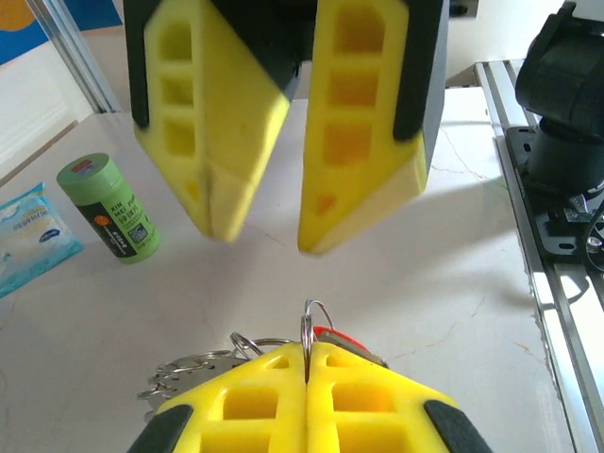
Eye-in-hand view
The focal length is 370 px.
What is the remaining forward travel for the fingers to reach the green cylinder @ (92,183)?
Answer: Approx. 9.3 inches
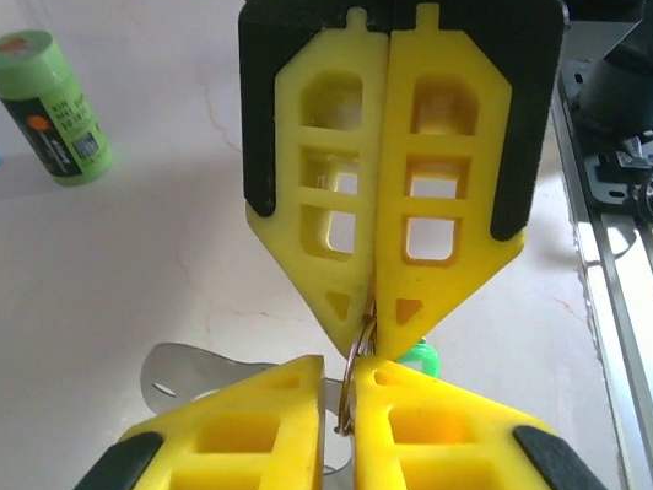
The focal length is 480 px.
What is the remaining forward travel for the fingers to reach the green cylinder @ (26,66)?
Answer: Approx. 9.5 inches
